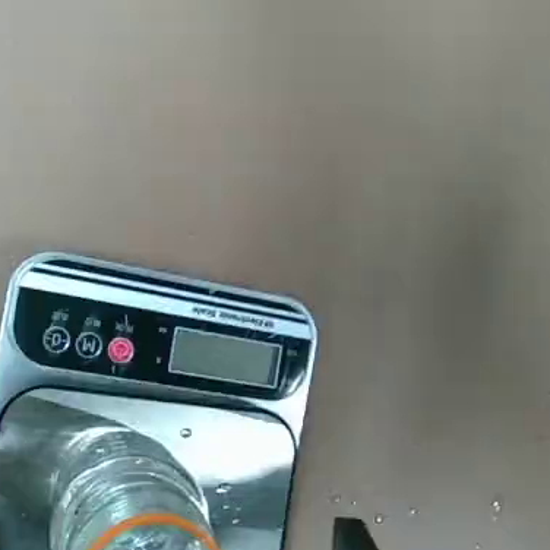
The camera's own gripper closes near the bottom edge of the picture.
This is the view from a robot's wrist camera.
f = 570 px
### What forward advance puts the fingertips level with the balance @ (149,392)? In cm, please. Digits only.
11

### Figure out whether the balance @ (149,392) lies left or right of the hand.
left

